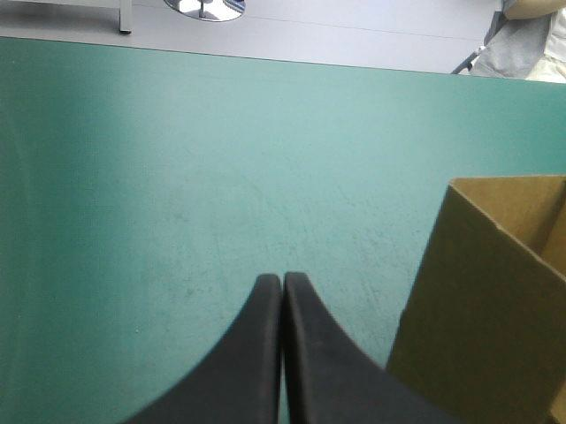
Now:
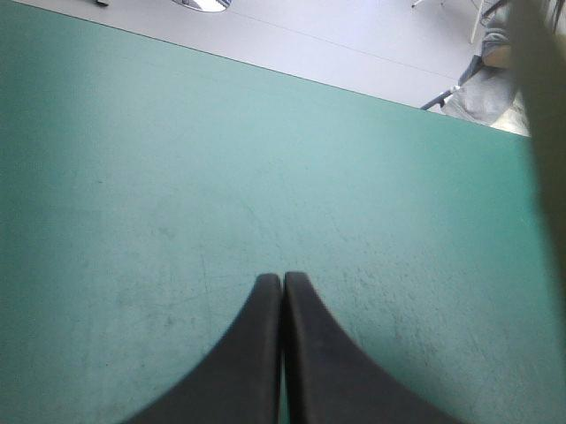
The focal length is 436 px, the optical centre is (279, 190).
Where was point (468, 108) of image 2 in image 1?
[497, 66]
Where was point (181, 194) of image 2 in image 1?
[192, 183]
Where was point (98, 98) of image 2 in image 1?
[111, 109]
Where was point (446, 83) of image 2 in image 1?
[476, 46]
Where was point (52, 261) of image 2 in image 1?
[82, 252]
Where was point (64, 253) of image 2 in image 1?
[92, 243]
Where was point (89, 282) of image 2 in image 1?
[116, 265]
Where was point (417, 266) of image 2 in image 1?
[430, 221]
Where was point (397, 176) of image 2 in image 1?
[405, 140]
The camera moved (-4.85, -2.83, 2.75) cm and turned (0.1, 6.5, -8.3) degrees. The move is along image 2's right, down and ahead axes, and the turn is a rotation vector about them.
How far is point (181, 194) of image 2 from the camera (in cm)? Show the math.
Same point in image 1: (192, 183)
Lens distortion: small
With the camera's turn undone = (192, 183) rotated by (-0.1, -6.5, 8.3) degrees = (141, 167)
Disparity in x = 141 − 181 = -40 px
Pixels from centre = 141 − 279 = -138 px
Depth = (focal length × move right − pixels from centre × move ahead) / disparity = (436 × (-4.85) − (-138) × 2.75) / (-40) = (-2114.6 − (-379.5)) / (-40) = -1735.1 / (-40) = 43.4 cm
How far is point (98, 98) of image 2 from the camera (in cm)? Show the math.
Same point in image 1: (111, 109)
Lens distortion: small
With the camera's turn undone = (111, 109) rotated by (-0.1, -6.5, 8.3) degrees = (66, 77)
Disparity in x = 66 − 98 = -32 px
Pixels from centre = 66 − 279 = -213 px
Depth = (focal length × move right − pixels from centre × move ahead) / disparity = (436 × (-4.85) − (-213) × 2.75) / (-32) = (-2114.6 − (-585.75)) / (-32) = -1528.85 / (-32) = 47.8 cm
